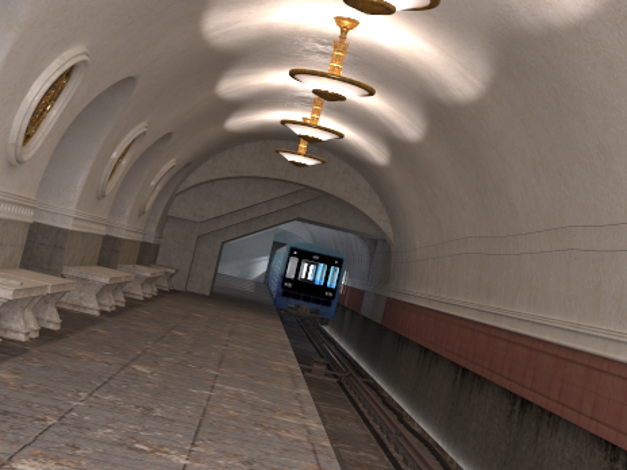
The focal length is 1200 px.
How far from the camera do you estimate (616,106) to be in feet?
31.8

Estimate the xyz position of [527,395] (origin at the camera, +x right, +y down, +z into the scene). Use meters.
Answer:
(2.37, 1.76, 13.21)

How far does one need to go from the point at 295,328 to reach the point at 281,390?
118 feet

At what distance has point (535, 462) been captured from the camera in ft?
41.5

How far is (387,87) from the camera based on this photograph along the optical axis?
1676cm

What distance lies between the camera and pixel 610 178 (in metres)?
10.6

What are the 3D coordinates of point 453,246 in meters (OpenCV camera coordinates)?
(2.31, 0.19, 19.68)

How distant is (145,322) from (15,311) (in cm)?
554

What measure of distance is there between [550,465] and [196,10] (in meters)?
5.86

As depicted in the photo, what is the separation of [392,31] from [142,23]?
10.2ft

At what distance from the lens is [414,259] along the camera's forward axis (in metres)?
24.7

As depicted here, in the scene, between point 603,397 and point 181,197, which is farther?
point 181,197

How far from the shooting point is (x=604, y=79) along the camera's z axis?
31.6ft

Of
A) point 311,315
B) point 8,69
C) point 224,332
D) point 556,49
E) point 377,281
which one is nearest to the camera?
point 8,69

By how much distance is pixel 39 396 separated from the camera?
759 cm

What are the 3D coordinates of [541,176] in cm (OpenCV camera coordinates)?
(248, -64, 1295)

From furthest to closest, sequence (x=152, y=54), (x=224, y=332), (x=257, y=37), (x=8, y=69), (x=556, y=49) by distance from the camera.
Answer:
(x=224, y=332) > (x=257, y=37) > (x=152, y=54) > (x=556, y=49) > (x=8, y=69)

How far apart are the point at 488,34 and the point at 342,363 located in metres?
18.7

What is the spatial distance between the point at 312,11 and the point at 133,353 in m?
4.38

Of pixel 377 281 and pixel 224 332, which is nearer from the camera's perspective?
pixel 224 332

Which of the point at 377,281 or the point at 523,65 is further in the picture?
the point at 377,281

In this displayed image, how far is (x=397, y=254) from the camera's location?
27475mm

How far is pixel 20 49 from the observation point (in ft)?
30.4
